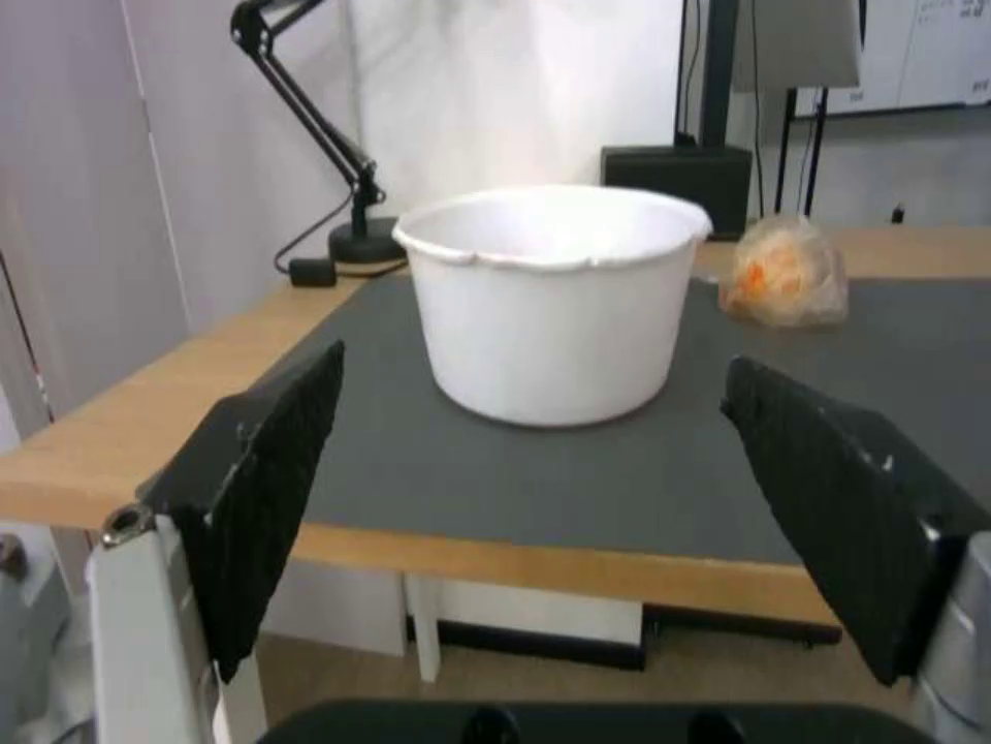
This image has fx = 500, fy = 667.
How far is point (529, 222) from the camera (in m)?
0.478
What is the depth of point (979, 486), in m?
0.266
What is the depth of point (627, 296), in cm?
29.8
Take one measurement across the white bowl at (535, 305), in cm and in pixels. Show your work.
Actual size ≈ 18.1 cm
Edges: (419, 305), (682, 305)
Size in the image = 682 − 419 = 263 px
